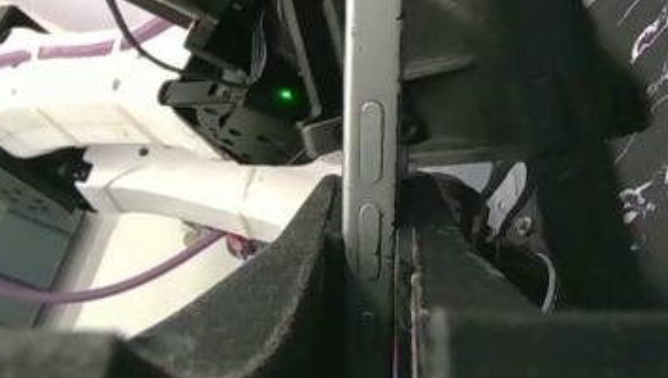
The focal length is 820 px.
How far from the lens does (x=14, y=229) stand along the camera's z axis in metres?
2.550

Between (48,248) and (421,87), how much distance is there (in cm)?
250.6

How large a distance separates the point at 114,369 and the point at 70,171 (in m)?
0.518

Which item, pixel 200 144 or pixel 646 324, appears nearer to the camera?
pixel 646 324

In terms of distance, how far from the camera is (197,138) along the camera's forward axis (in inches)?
16.75

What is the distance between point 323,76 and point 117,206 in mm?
339

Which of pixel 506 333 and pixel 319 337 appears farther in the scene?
pixel 319 337

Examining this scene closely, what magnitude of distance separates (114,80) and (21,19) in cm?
13.1

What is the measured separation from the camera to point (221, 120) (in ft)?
1.227

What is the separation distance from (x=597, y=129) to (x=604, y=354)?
0.098m

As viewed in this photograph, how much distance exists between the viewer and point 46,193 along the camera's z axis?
1.752 feet

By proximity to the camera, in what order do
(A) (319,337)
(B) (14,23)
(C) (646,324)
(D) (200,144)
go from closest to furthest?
(C) (646,324)
(A) (319,337)
(D) (200,144)
(B) (14,23)

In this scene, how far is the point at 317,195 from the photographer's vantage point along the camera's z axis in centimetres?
13.1

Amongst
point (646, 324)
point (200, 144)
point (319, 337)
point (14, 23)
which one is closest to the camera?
point (646, 324)

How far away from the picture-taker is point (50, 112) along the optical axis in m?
0.461

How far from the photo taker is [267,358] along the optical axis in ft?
0.231

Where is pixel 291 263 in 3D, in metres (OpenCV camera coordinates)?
(-0.005, 0.009, 0.101)

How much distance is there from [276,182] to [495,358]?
483mm

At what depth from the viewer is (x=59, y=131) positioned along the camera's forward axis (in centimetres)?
47.9

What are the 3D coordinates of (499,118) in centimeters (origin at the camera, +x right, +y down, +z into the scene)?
(3.8, -1.6, 18.5)

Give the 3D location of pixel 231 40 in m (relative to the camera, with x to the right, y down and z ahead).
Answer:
(-0.042, -0.061, 0.339)

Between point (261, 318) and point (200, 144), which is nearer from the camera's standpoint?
point (261, 318)

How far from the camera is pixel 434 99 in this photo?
0.700 feet
